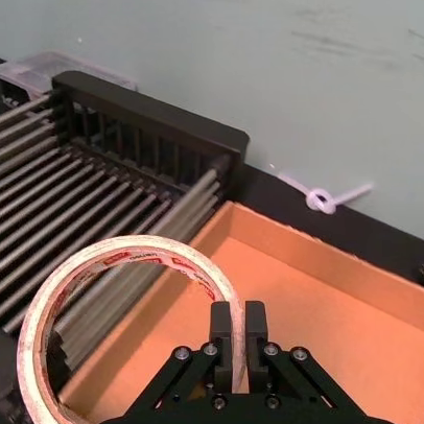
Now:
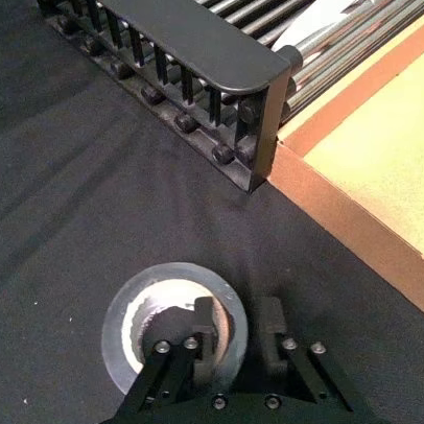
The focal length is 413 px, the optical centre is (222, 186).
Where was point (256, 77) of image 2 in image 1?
[3, 384]
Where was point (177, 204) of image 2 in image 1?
out of view
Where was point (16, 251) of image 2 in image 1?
out of view
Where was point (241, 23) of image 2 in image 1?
[49, 256]
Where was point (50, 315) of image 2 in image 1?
out of view
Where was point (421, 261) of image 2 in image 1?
out of view
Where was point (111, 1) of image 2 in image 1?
out of view
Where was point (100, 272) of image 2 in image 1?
out of view
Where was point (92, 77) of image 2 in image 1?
out of view
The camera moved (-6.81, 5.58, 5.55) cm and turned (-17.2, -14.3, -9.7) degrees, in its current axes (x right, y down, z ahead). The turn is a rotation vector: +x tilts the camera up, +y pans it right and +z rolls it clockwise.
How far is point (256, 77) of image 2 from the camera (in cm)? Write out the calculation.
Same point in image 1: (3, 384)
Lens distortion: small
Without the rotation = (3, 384) rotated by (17.2, 14.3, 9.7) degrees = (118, 212)
Parallax in x = 118 - 256 = -138 px
Pixels from centre = 118 - 222 = -104 px
Depth = (focal length · move right - pixels from centre · move ahead) / parallax = (413 · (-6.81) - (-104) · 5.55) / (-138) = (-2812.53 - (-577.2)) / (-138) = -2235.33 / (-138) = 16.2 cm
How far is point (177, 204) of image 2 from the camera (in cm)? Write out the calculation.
Same point in image 1: out of view, so can't triangulate
Depth ≈ 22.6 cm
